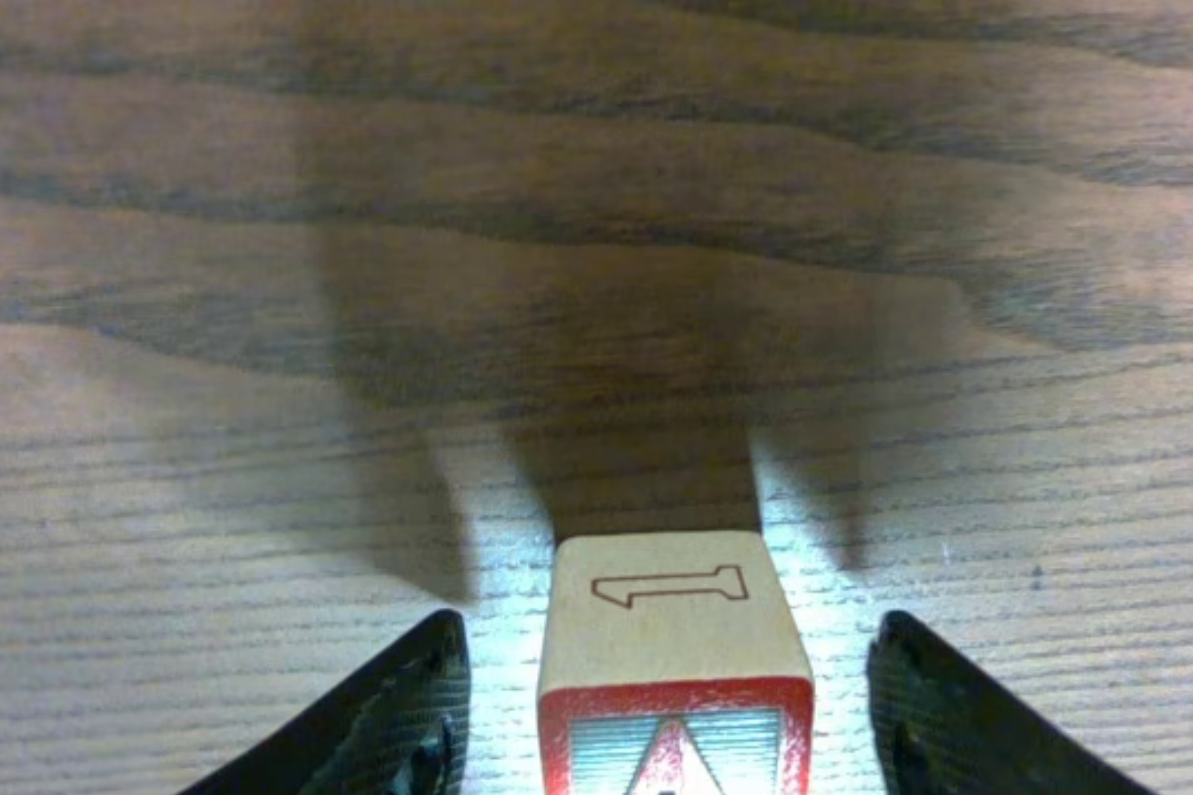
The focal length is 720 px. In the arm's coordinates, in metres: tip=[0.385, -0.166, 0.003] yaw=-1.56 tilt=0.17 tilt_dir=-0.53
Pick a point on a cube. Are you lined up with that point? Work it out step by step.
Cube: pixel (674, 673)
Where the gripper would land: (655, 655)
Gap right in the picture ≈ 0.001 m
Gap up in the picture ≈ 0.012 m (measured parallel to the ground, though from here the point appears below the landing spot)
Picture right, in the arm's axes = (cos(yaw), sin(yaw)) = (cos(-1.56), sin(-1.56)) = (0.011, -1.000)
Picture up, in the arm's axes = (-sin(yaw), cos(yaw)) = (1.000, 0.011)
Move = gap right · picture right + gap up · picture up = 0.001 · (0.011, -1.000) + 0.012 · (1.000, 0.011) = (0.012, -0.001) m
Goal = tip + move = (0.385, -0.166) + (0.012, -0.001) = (0.397, -0.167) m
Length of the move = √(0.012² + (-0.001)²) = 0.012 m
Lined up (within 0.02 m)? 0.012 < 0.02, so yes
